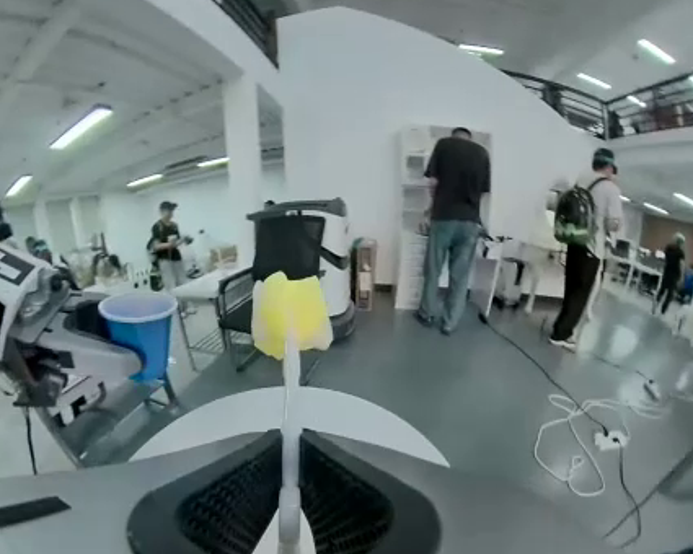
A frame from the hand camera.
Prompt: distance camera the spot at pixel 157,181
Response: about 4.49 m

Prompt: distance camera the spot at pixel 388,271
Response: about 3.01 m

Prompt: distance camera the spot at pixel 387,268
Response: about 3.00 m

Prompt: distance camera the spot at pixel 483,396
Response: about 1.37 m

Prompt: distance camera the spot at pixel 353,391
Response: about 1.39 m

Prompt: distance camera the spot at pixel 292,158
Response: about 2.77 m

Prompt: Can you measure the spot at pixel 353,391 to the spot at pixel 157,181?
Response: about 6.06 m

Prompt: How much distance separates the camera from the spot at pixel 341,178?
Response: about 2.77 m

